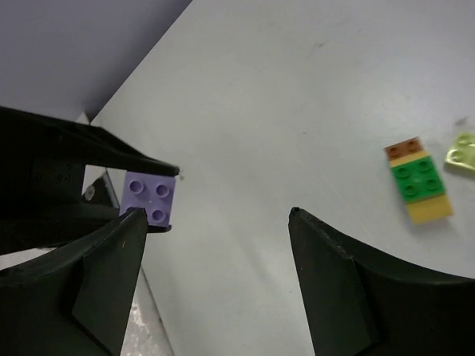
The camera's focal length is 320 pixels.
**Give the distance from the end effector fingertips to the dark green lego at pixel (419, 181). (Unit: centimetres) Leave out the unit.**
19.7

